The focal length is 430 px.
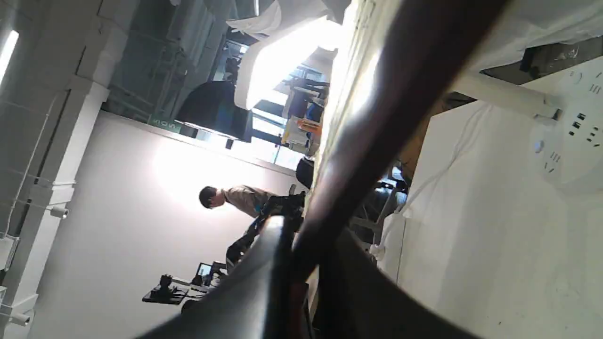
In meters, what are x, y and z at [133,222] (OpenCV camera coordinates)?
(-1.691, 0.776, 4.182)

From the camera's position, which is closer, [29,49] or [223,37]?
[29,49]

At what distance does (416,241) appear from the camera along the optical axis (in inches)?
33.79

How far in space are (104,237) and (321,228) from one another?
15.047ft

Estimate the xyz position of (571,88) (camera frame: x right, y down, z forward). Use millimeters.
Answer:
(294, -60, 479)

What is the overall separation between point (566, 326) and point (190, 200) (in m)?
4.11

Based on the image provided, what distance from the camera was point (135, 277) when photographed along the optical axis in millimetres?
4105

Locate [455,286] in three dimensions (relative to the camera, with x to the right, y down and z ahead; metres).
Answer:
(0.226, 0.219, 0.657)

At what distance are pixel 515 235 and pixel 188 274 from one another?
13.215ft

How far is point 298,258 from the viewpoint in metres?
0.10

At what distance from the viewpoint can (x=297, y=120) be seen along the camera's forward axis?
3.40 meters

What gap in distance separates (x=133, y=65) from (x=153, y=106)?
22.07 inches

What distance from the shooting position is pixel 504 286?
0.54m

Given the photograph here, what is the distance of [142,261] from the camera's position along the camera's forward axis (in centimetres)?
413.4

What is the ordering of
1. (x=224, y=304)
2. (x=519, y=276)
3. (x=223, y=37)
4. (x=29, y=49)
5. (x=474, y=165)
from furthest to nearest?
(x=223, y=37)
(x=29, y=49)
(x=474, y=165)
(x=519, y=276)
(x=224, y=304)

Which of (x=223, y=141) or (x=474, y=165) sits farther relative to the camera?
(x=223, y=141)

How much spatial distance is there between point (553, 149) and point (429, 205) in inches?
15.25

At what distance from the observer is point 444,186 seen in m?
0.81

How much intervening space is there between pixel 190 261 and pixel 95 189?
1.17 metres

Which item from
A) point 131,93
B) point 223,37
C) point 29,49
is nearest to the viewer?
point 29,49

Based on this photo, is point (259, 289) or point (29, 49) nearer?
point (259, 289)

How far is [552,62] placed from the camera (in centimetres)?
181.5

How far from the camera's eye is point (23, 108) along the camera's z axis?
12.398 ft
